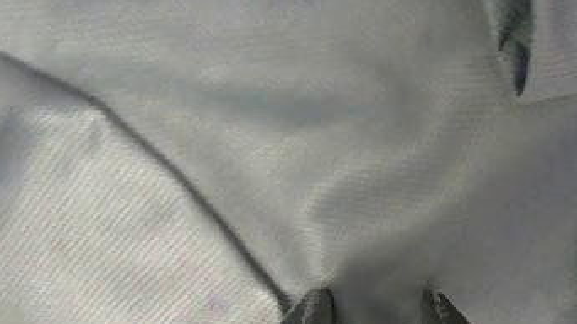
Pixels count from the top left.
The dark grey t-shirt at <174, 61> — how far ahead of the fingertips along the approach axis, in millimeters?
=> 30 mm
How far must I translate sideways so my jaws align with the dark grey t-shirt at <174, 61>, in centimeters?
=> 4.0 cm left
